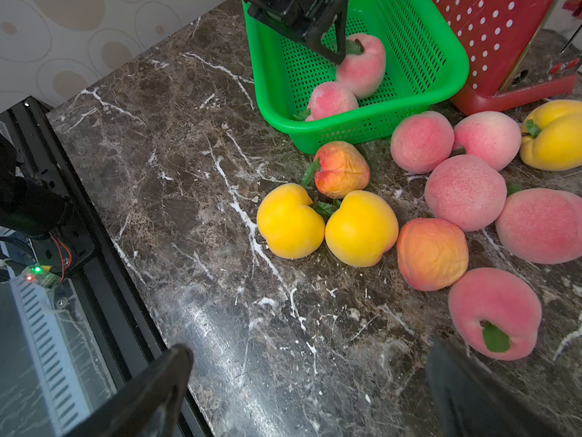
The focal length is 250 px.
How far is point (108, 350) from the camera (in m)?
0.302
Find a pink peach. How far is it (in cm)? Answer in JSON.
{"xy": [548, 221], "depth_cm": 24.5}
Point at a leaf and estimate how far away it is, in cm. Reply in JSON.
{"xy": [496, 340], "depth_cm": 21.2}
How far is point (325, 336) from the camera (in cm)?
28.9
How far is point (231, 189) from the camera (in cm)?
37.7
